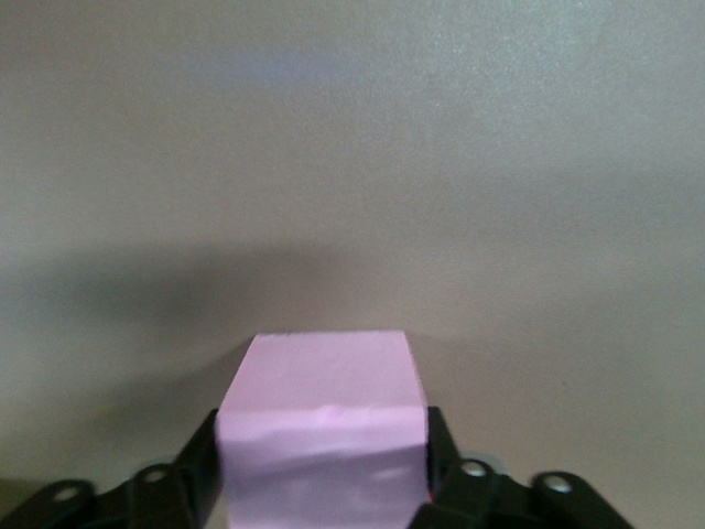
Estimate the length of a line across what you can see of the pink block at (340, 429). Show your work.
Physical span ≈ 6.1 cm
Endpoints: (216, 429), (426, 429)
Span in pixels = 426 − 216 = 210 px
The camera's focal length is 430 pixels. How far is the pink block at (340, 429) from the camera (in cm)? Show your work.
Distance = focal length × physical span ÷ span in pixels = 430 × 6.1 ÷ 210 = 12.5 cm
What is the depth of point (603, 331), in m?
0.181
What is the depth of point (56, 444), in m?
0.190
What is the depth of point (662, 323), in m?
0.181
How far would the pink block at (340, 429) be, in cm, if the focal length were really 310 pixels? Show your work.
Distance = focal length × physical span ÷ span in pixels = 310 × 6.1 ÷ 210 = 9.0 cm
